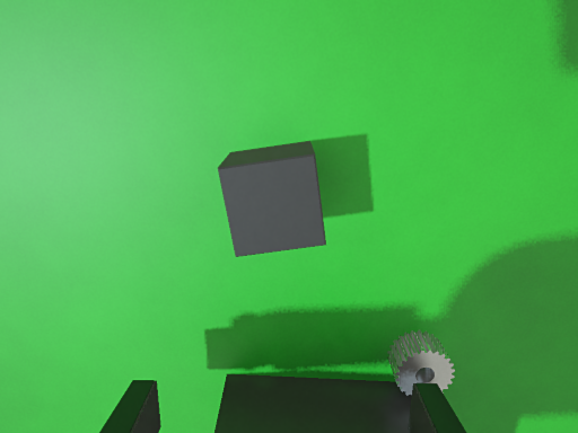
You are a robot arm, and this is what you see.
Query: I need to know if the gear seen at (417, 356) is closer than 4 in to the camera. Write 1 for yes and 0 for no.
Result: 0
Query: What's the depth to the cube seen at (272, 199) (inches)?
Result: 4.5 in
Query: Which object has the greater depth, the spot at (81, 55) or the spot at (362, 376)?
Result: the spot at (362, 376)
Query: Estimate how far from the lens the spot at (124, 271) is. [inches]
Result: 5.9 in
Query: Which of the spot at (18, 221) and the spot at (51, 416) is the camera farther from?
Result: the spot at (51, 416)
